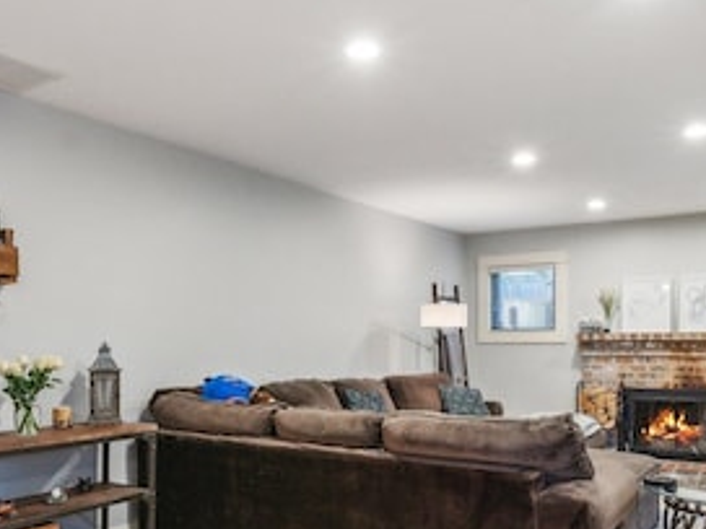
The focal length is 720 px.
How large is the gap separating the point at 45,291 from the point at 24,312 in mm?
172

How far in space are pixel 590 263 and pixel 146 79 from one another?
5.67m

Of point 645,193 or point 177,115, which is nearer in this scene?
point 177,115

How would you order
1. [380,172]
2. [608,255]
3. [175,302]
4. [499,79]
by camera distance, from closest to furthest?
[499,79] → [175,302] → [380,172] → [608,255]

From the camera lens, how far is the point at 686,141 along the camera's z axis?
16.0 ft

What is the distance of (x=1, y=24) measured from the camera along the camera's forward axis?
3070mm

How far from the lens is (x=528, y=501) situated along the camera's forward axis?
289cm

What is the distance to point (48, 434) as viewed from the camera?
11.1ft

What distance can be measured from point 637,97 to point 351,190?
2799mm

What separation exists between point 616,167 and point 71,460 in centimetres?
428

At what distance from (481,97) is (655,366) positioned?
454 cm

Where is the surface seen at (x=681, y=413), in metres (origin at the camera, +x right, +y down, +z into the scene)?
(3.28, 1.54, 7.25)

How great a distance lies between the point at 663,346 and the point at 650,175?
2.33m

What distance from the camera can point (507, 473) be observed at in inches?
116

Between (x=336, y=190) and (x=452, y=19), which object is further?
(x=336, y=190)

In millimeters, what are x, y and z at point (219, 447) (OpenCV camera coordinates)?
(-745, 1025, 3853)

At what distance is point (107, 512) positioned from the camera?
391 cm

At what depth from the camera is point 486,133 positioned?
4695mm

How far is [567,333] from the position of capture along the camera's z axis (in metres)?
8.01

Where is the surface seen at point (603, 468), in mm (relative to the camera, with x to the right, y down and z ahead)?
(1271, 1059, 3640)

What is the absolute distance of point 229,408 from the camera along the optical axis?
3956 millimetres

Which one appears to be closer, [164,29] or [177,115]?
[164,29]

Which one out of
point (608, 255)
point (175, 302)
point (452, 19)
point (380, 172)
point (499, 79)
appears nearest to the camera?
point (452, 19)
